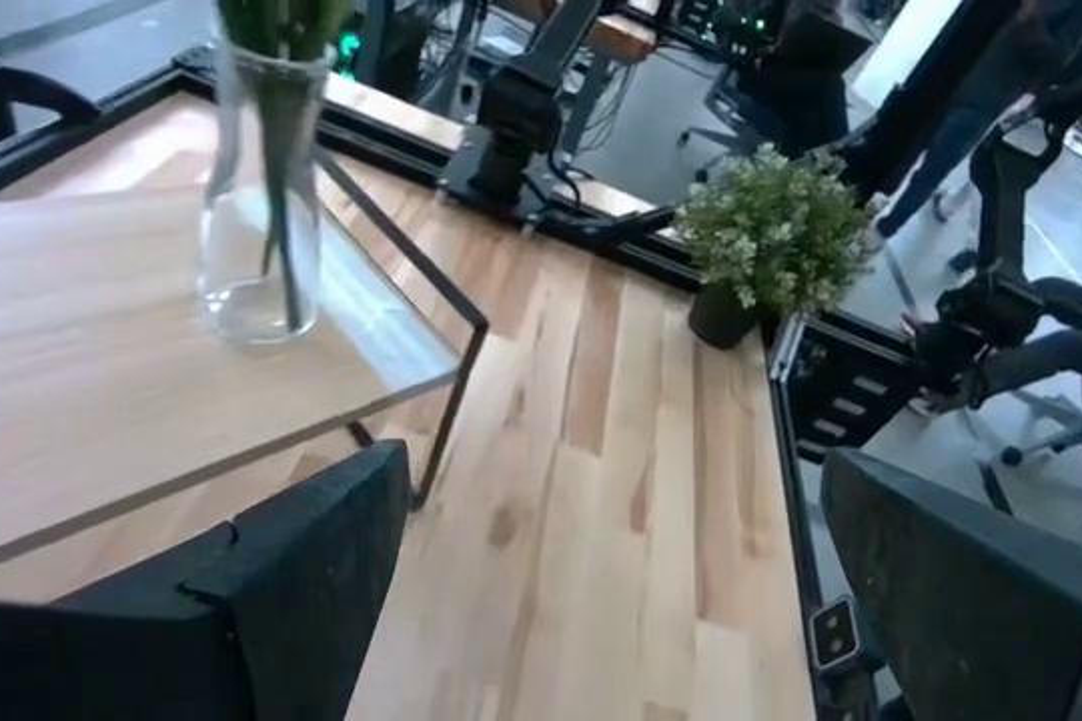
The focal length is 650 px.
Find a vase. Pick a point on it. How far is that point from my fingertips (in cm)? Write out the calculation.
Where the fingertips would meet: at (627, 478), depth: about 11.0 cm
Vase: at (257, 243), depth: about 29.4 cm
Forward = object depth - fingertip depth = 29.4 - 11.0 = 18.4 cm
Right of the fingertips: about -15.1 cm
Down from the fingertips: about -7.5 cm
Distance = sqrt(forward^2 + right^2 + down^2) = sqrt(18.4^2 + (-15.1)^2 + (-7.5)^2) = 25.0 cm
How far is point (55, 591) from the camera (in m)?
0.347
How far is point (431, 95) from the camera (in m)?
2.400
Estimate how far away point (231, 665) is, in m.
0.060
